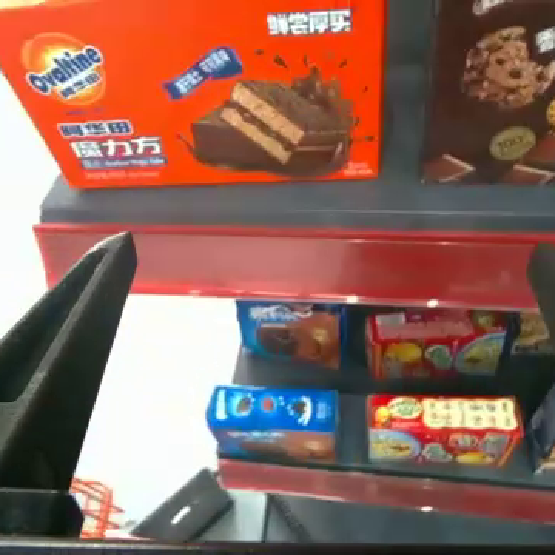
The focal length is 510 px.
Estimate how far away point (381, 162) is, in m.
0.259
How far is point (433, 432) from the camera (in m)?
0.481
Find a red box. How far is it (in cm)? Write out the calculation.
Pixel: (430, 429)
Edge pixels: (368, 428), (521, 431)
Size in the image = sqrt((521 - 368)**2 + (431 - 428)**2) = 153 px
Physical size ~ 13.9 cm
Depth = focal length * physical size / size in the image = 510 * 13.9 / 153 = 46.3 cm
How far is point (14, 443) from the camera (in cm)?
7.3
